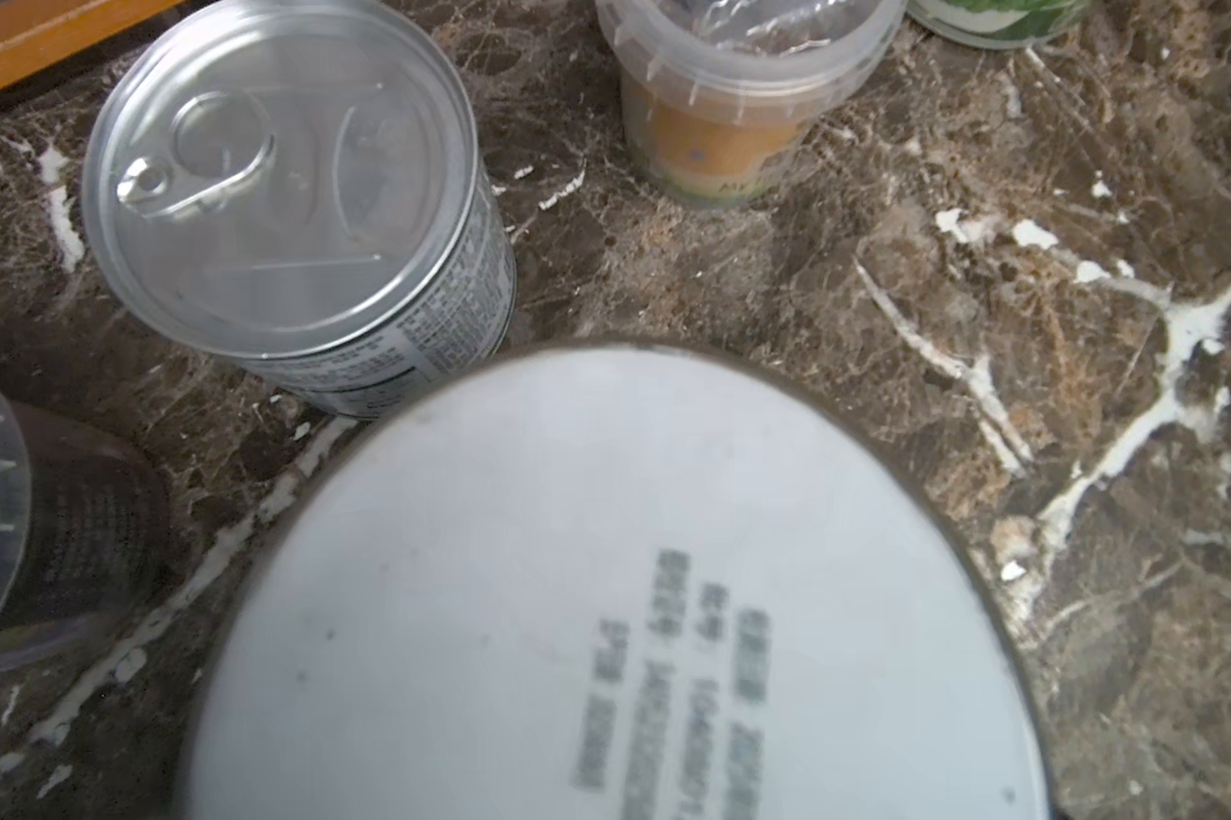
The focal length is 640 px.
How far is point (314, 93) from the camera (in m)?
0.130
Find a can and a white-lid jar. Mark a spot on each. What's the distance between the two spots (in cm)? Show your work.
Can: at (286, 195), depth ≈ 12.6 cm
White-lid jar: at (619, 667), depth ≈ 6.0 cm
Gap across the image ≈ 8.9 cm
Depth gap = 12.6 - 6.0 = 6.6 cm
Total distance = √(gap across the image² + depth gap²) = √(8.9² + 6.6²) = 11.1 cm
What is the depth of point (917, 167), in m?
0.197
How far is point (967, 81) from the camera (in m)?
0.204
